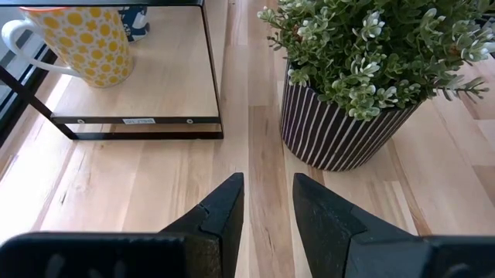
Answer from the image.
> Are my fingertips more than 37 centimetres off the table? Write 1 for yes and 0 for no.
0.
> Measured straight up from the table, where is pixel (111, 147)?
0.0 centimetres.
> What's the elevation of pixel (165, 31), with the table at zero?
4.5 centimetres.
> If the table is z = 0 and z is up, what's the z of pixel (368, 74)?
15.9 centimetres.
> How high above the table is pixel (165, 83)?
4.6 centimetres.
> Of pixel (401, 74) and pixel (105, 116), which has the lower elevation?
Pixel (105, 116).
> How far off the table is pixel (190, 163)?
0.0 centimetres.
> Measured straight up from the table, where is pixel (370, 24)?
18.5 centimetres.
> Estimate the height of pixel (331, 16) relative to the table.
18.2 centimetres.
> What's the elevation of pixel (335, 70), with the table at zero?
14.6 centimetres.
